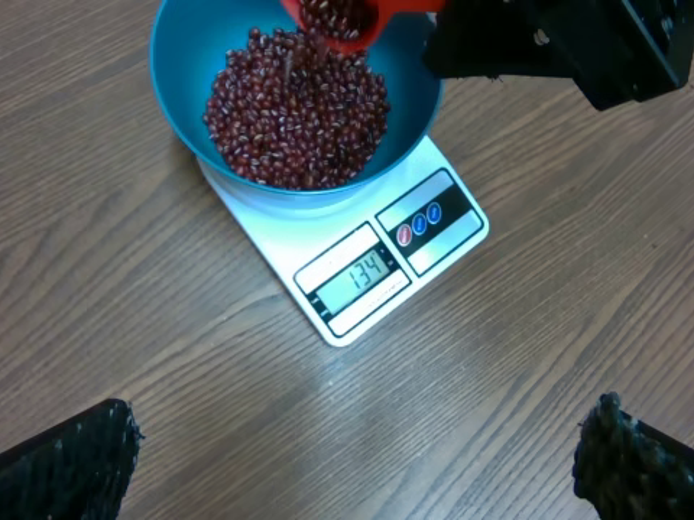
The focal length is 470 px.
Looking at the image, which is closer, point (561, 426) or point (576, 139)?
point (561, 426)

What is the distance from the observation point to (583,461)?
9.4 cm

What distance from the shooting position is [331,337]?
1.061 feet

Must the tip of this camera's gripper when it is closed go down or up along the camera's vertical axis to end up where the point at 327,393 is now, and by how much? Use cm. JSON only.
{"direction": "down", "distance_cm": 6.0}

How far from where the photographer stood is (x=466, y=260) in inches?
14.18

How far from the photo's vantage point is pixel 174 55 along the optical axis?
27.8cm

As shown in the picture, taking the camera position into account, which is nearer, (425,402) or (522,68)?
(522,68)

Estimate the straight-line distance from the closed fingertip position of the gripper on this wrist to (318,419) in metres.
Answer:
0.245

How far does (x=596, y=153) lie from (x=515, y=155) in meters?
0.074

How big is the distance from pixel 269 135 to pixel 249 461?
8.54 inches

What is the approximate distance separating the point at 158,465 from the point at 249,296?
0.125 meters

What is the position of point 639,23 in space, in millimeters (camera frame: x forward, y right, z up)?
(125, 81, 65)

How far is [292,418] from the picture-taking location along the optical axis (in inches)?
12.81

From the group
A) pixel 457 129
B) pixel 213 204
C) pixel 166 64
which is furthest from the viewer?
pixel 457 129

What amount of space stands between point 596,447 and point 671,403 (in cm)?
34.3

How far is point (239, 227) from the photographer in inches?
13.74

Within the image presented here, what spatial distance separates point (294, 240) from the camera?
328 millimetres

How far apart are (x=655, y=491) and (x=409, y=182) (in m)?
0.290

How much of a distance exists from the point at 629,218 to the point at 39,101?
1.548 feet

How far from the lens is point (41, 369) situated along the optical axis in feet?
1.040

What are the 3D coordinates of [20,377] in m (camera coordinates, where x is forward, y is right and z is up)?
(0.315, -0.214, -0.078)

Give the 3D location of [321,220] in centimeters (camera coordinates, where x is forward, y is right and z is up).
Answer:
(33.3, -1.8, 2.8)

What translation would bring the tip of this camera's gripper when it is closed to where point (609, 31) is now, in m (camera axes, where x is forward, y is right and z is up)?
(0.033, 0.071, 0.099)

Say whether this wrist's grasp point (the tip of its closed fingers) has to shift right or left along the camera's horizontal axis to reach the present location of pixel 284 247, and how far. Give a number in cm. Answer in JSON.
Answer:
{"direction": "left", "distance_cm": 4.6}

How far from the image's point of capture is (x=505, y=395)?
1.124 feet

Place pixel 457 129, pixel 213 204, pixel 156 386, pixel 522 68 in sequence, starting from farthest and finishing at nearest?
pixel 457 129, pixel 213 204, pixel 156 386, pixel 522 68

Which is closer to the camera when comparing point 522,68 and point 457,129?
point 522,68
